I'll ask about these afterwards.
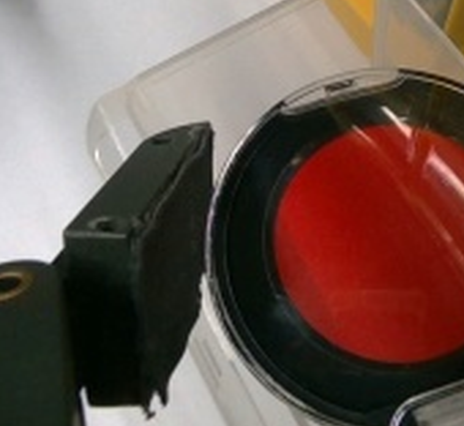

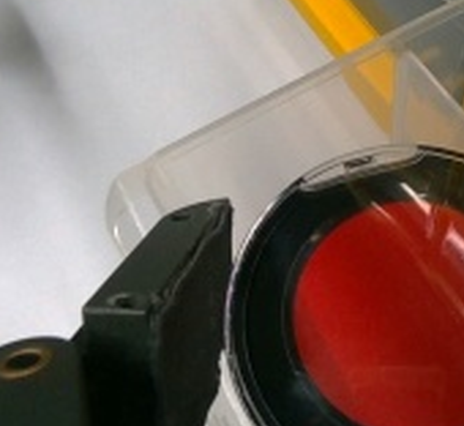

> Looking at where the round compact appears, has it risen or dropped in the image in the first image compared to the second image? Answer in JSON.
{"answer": "risen"}
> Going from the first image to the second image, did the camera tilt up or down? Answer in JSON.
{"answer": "up"}
